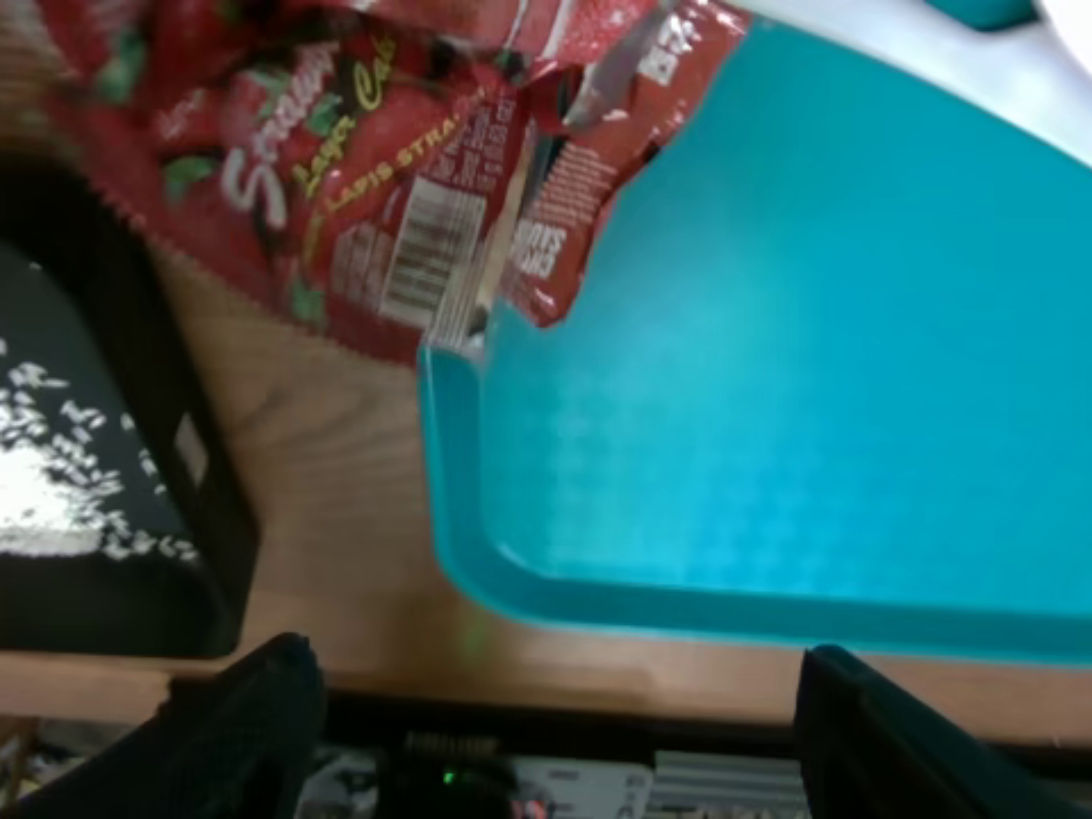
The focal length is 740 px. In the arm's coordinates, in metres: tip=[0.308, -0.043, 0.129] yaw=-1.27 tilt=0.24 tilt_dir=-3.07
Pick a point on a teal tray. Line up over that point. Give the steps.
Teal tray: pixel (888, 419)
Spot straight below the gripper: (585, 242)
Error right in the image ≈ 0.098 m
Error up in the image ≈ -0.065 m
Image right, in the arm's axes = (cos(yaw), sin(yaw)) = (cos(-1.27), sin(-1.27)) = (0.296, -0.955)
Image up, in the arm's axes = (-sin(yaw), cos(yaw)) = (0.955, 0.296)
Move = error right * image right + error up * image up = 0.098 * (0.296, -0.955) + (-0.065) * (0.955, 0.296) = (-0.033, -0.113) m
Target = tip + move = (0.308, -0.043) + (-0.033, -0.113) = (0.275, -0.156) m
Length of the move = sqrt((-0.033)^2 + (-0.113)^2) = 0.118 m
Lined up already (within 0.02 m)? 0.118 >= 0.02, so no
